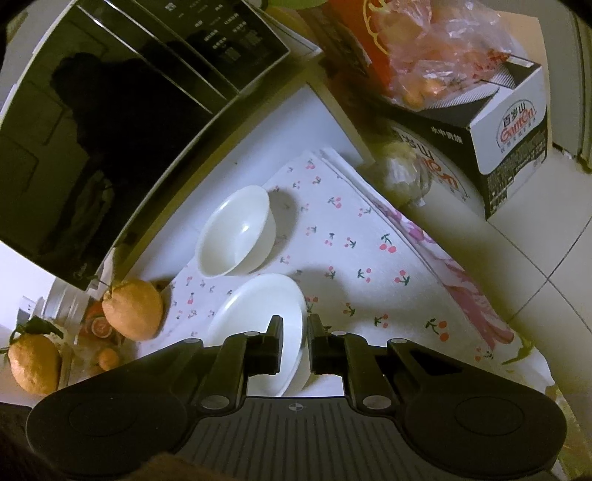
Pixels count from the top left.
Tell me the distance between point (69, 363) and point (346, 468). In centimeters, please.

43.6 centimeters

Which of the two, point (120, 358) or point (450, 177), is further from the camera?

Point (450, 177)

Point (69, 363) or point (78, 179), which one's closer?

Point (78, 179)

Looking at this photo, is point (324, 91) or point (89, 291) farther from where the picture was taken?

Point (89, 291)

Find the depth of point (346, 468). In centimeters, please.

3.8 centimeters

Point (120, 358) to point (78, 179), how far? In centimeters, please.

27.4 centimeters

